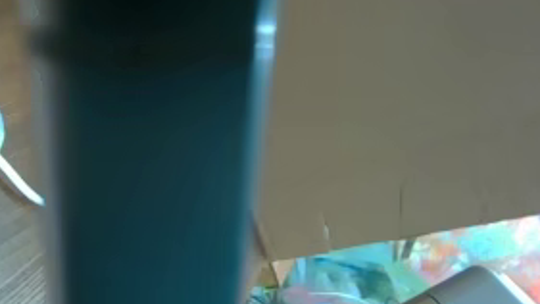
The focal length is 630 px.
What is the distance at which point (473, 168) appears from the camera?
3.073ft

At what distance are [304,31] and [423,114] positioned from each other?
7.93 inches

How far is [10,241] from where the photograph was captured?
0.521 m

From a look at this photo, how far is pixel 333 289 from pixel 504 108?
180.8cm

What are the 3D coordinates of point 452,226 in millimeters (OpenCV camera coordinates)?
(259, 107, 976)

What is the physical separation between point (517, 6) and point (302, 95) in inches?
11.71

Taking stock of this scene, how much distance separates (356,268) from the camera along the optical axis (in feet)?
8.467

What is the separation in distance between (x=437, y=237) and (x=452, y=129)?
1.671 meters

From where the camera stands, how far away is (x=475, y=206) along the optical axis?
959 mm

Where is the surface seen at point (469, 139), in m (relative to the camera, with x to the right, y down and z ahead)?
(0.269, -0.018, 0.921)

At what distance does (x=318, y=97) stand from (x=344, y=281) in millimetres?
1769

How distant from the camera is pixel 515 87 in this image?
0.886 meters

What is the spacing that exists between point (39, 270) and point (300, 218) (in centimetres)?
53.9

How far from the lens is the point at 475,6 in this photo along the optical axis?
0.857 meters

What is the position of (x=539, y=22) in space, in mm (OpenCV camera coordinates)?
(333, -165, 852)

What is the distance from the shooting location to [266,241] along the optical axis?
1.056 metres

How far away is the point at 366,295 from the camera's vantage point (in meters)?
2.581

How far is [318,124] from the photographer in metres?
0.955
